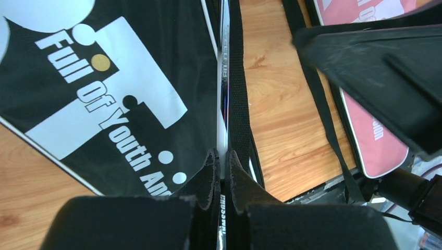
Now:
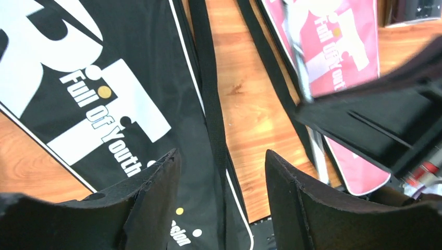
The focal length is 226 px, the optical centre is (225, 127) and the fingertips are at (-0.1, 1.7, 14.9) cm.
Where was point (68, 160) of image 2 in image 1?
[55, 152]
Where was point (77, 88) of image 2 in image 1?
[63, 57]
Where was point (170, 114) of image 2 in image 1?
[186, 93]
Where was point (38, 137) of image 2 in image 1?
[13, 124]
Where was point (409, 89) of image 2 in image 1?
out of view
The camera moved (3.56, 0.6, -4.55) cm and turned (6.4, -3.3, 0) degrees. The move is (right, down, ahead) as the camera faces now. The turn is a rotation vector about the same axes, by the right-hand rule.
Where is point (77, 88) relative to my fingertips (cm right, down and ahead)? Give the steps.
In image 1: (63, 57)
Lens distortion: small
Corrected for the turn = (63, 57) rotated by (-6.4, 3.3, 0) degrees = (86, 86)
Disparity in x = 86 − 77 = 9 px, too small to triangulate
Estimated depth ≈ 20.2 cm
Right of the camera = (x − centre x) × depth / focal length = (77 − 225) × 20.2 / 226 = -13.2 cm
Down from the camera = (y − centre y) × depth / focal length = (88 − 127) × 20.2 / 226 = -3.5 cm
From the fingertips = (right, down, depth) − fingertips = (-13.2, -3.5, 20.2) − (-0.1, 1.7, 14.9) = (-13.1, -5.2, 5.3) cm
If I closed now, would that point be between the fingertips? no
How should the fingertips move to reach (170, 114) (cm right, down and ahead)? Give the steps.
In image 1: (186, 93)
Lens distortion: small
Corrected for the turn = (186, 93) rotated by (-6.4, 3.3, 0) degrees = (200, 119)
Disparity in x = 200 − 170 = 30 px
Pixels from centre = 200 − 225 = -25 px
Depth = (focal length × move right − pixels from centre × move ahead) / disparity = (226 × 3.56 − (-25) × (-4.55)) / 30 = (804.56 − 113.75) / 30 = 690.81 / 30 = 23.0 cm
Right of the camera = (x − centre x) × depth / focal length = (170 − 225) × 23.0 / 226 = -5.6 cm
Down from the camera = (y − centre y) × depth / focal length = (114 − 127) × 23.0 / 226 = -1.3 cm
From the fingertips = (right, down, depth) − fingertips = (-5.6, -1.3, 23.0) − (-0.1, 1.7, 14.9) = (-5.5, -3.0, 8.1) cm
If I closed now, would that point be between the fingertips? no
